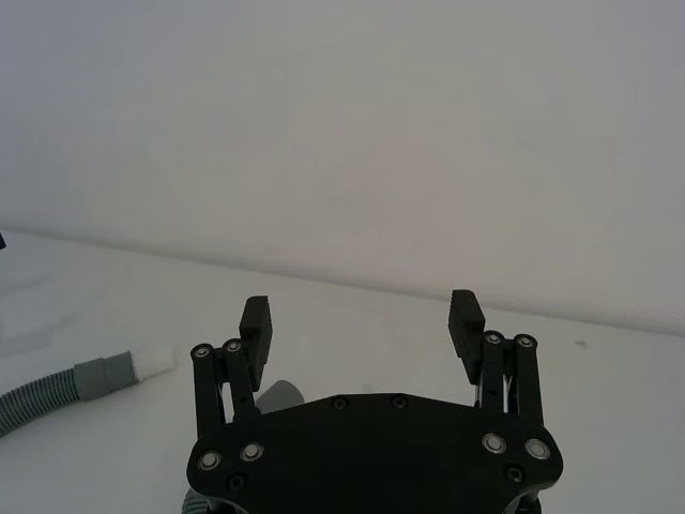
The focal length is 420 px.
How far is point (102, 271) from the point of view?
18.76 inches

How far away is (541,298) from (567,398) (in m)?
0.132

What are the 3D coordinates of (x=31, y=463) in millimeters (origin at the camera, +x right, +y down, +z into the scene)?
(-198, 131, 264)

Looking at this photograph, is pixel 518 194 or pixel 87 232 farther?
pixel 87 232

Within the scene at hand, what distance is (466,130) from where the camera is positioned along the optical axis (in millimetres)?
383

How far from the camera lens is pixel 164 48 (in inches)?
15.62

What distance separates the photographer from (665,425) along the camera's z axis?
1.109 feet

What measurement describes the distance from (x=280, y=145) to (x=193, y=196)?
0.438 feet

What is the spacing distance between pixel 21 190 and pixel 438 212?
1.775 feet

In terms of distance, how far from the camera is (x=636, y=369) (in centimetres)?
38.5

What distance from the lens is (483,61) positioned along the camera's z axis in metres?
0.358

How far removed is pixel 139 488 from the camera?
0.835 feet

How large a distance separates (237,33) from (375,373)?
33.1 cm

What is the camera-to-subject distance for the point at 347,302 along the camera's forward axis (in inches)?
17.89

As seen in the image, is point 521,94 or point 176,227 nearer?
point 521,94

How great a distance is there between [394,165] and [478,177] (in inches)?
3.22

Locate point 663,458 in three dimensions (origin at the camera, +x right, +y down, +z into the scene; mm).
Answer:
(239, 152, 313)

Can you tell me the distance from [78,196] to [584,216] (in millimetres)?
588

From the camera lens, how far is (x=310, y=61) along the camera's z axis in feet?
1.256

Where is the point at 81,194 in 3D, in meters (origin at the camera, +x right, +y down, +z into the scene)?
(-0.335, -0.080, 0.532)

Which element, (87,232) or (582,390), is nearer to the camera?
(582,390)
